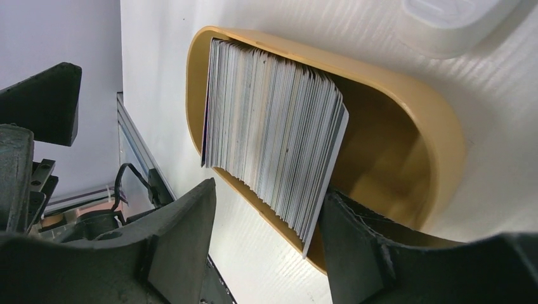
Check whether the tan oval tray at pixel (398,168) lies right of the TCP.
yes
